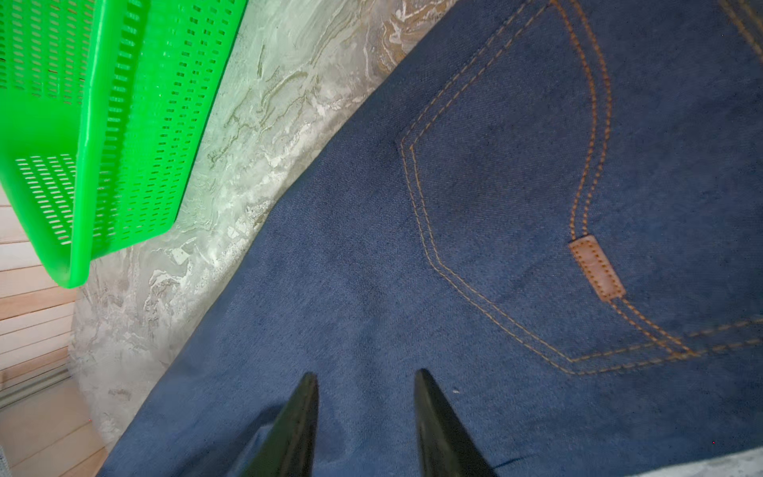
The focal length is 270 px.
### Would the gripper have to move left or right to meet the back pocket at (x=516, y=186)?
right

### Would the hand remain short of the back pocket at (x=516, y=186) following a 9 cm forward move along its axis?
no

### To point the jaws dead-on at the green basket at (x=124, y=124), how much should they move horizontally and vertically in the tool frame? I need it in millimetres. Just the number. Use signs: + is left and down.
[162, -68]

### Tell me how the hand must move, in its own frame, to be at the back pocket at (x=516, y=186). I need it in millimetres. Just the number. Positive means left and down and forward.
[-77, -48, 66]

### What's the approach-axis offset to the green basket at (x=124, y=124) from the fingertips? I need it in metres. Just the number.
0.137

